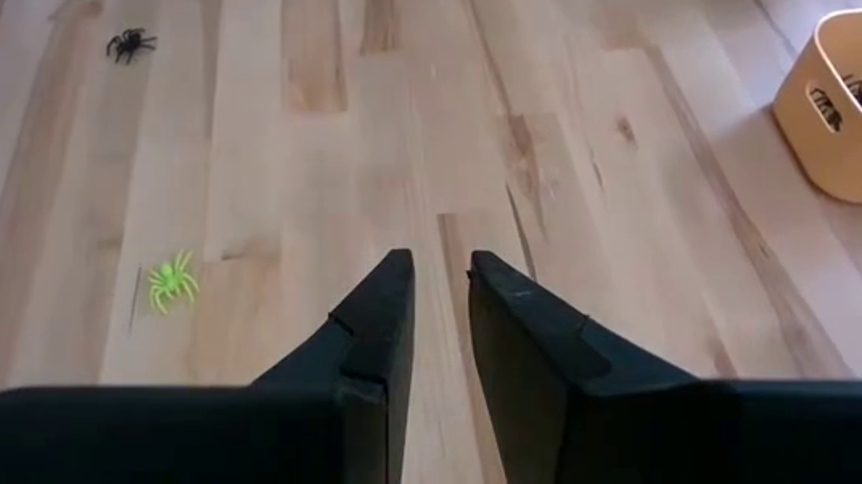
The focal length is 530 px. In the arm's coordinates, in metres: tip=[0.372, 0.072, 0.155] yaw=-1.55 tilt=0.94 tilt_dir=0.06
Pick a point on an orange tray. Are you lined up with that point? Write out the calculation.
Orange tray: pixel (856, 108)
Going straight down, the gripper lands at: (442, 419)
Offset right in the image ≈ 0.215 m
Offset up in the image ≈ 0.134 m
Image right, in the arm's axes = (cos(yaw), sin(yaw)) = (cos(-1.55), sin(-1.55)) = (0.021, -1.000)
Image up, in the arm's axes = (-sin(yaw), cos(yaw)) = (1.000, 0.021)
Move = offset right × image right + offset up × image up = 0.215 × (0.021, -1.000) + 0.134 × (1.000, 0.021) = (0.139, -0.212) m
Goal = tip + move = (0.372, 0.072) + (0.139, -0.212) = (0.511, -0.140) m
Length of the move = √(0.139² + (-0.212)²) = 0.254 m
Lined up (within 0.02 m)? 0.254 ≥ 0.02, so no
